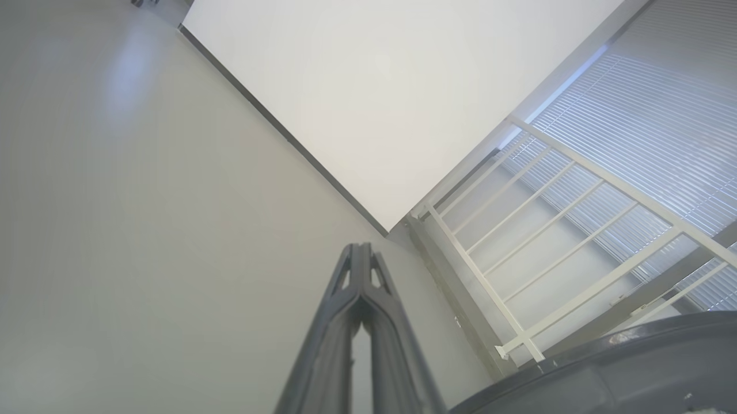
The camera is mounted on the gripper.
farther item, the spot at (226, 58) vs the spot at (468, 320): the spot at (226, 58)
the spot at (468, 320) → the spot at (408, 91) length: 1.1 meters
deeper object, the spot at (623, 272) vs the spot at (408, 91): the spot at (408, 91)
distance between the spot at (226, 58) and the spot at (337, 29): 0.7 meters
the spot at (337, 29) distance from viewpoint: 1.4 meters
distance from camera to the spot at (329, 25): 1.4 meters
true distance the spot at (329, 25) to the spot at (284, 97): 0.4 meters
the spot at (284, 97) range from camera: 1.5 meters
